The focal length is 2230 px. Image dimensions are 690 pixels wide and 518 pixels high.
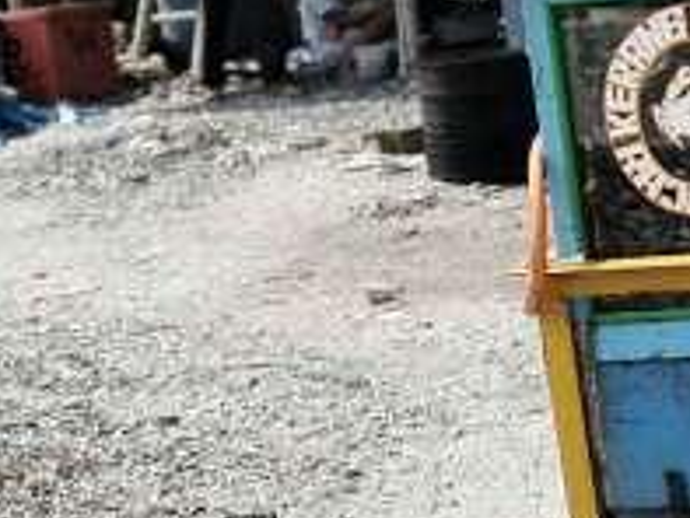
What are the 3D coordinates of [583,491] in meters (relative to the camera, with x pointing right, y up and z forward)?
(0.38, -0.37, 3.54)

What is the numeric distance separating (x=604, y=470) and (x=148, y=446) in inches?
131

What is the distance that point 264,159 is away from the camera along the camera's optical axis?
1248cm

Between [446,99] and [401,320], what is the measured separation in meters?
2.67

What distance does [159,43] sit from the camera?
17161 mm

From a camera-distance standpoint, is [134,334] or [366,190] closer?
[134,334]

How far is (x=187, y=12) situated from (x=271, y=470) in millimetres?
10731

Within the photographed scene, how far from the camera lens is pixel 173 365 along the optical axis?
7.77 meters

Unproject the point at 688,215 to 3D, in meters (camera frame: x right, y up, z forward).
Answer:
(0.53, 0.07, 3.42)

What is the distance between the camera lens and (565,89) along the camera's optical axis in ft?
11.5

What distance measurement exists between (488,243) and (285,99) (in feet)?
17.3

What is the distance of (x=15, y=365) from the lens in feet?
25.9

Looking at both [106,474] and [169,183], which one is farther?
[169,183]

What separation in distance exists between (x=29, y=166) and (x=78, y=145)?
60 cm

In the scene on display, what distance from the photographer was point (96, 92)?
15.7 meters

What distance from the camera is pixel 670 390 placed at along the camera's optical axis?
347 cm

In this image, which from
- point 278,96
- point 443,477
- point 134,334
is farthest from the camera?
point 278,96

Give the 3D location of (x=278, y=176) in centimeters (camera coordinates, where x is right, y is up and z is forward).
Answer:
(-34, 43, 1192)

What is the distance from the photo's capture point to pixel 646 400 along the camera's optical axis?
3503mm

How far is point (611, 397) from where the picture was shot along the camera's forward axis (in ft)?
11.6

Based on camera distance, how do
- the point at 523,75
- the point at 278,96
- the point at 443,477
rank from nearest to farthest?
the point at 443,477
the point at 523,75
the point at 278,96

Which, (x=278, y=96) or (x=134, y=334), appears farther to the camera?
(x=278, y=96)

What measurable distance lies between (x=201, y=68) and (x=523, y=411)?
9148 mm
